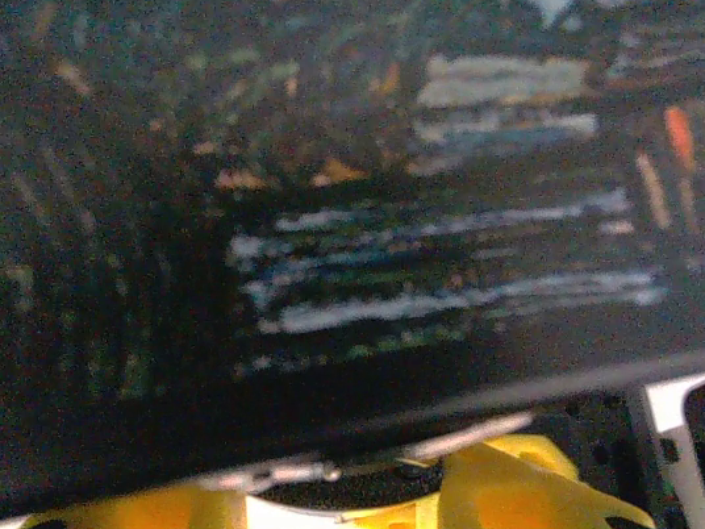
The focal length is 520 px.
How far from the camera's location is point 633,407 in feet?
0.529

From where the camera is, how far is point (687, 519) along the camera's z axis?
0.515ft

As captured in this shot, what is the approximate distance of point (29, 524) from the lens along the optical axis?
6.0 centimetres

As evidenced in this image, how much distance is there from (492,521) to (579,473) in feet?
0.306

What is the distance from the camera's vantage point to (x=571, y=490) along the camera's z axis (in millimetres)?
70

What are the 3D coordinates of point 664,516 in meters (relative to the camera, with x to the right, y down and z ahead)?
(0.089, 0.072, 0.150)

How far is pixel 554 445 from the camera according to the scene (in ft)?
0.490

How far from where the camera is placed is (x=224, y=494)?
6.8cm

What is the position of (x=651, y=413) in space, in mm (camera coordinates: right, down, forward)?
(93, 47, 164)

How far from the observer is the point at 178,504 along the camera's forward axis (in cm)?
6.8

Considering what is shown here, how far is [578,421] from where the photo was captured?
0.158 m

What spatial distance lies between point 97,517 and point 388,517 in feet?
0.298
